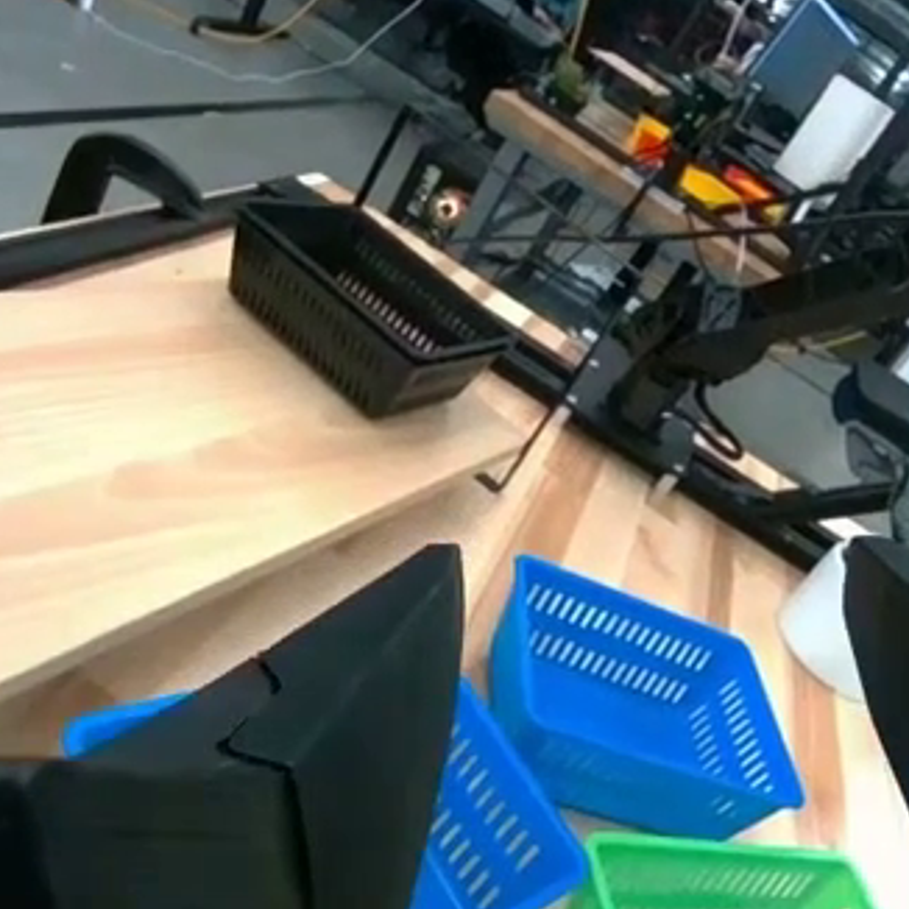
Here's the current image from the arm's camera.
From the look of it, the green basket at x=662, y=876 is 39.6 cm from the camera.
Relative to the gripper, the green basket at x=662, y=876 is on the right.
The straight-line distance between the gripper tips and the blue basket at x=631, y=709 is 43.0 cm.
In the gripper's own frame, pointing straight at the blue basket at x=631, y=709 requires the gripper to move down.
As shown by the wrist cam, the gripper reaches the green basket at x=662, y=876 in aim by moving down.
